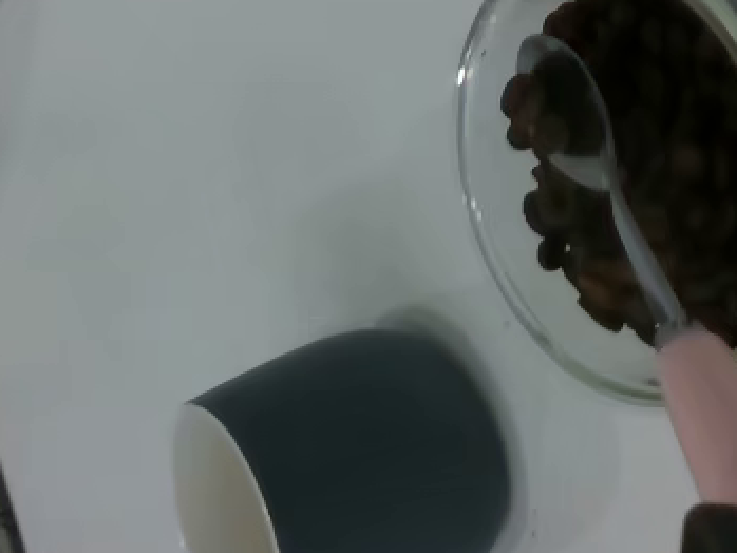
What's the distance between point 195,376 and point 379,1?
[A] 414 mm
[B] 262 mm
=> B
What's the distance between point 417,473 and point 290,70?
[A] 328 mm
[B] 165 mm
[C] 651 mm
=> B
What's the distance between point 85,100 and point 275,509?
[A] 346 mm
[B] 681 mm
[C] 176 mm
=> A
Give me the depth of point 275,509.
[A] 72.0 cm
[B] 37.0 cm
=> B
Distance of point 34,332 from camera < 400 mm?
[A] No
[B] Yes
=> A
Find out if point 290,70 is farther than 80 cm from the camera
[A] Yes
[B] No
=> B
